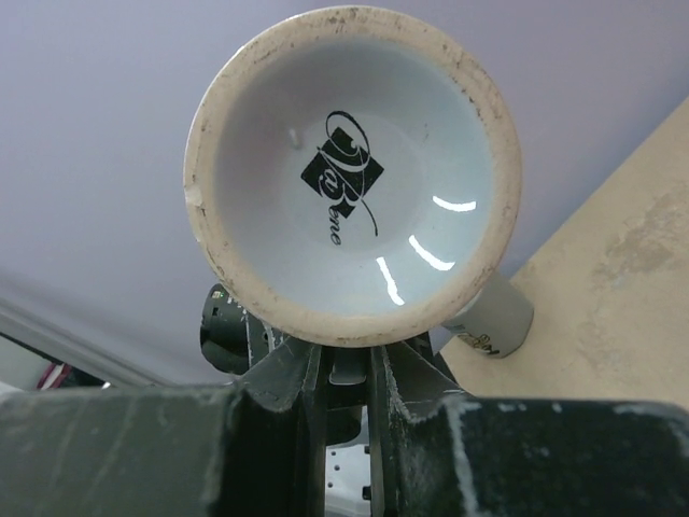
Give the depth of the spot at 535,459 relative to the camera. (Unit: mm)

31 mm from the camera.

How far into the scene is the spot at 296,295, counting from the camera? (Unit: mm)

The camera is 86 mm from the spot at 296,295.

The spot at 273,129 or the spot at 624,197: which one is nearer the camera?

Pretty sure it's the spot at 273,129.

Camera distance of the spot at 207,120? (Unit: mm)

78 mm from the camera.

Estimate depth: the spot at 645,101. (Unit: mm)

About 636 mm.

At what distance from the camera does the spot at 439,36 appear? (Unit: mm)

Depth: 78 mm.

